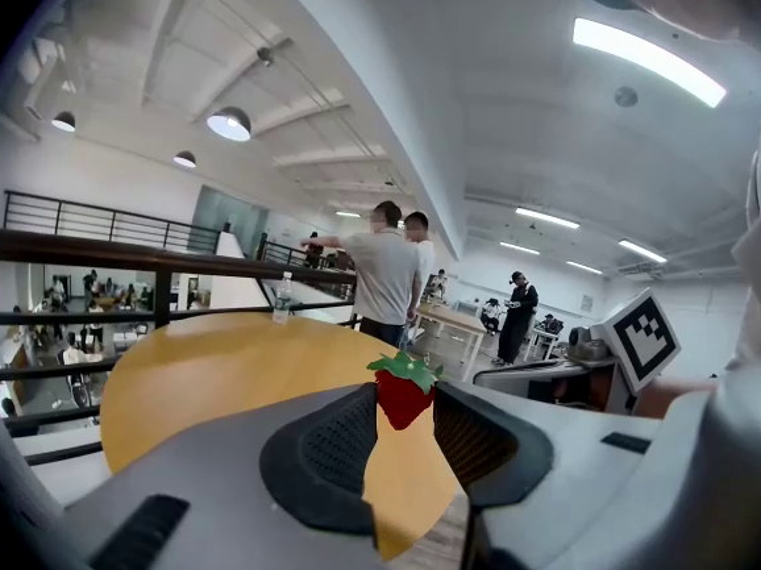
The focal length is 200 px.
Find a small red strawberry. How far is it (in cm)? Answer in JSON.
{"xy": [404, 382], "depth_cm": 8.0}
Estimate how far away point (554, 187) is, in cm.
315.6
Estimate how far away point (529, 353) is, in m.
4.559
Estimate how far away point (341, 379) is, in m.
0.553
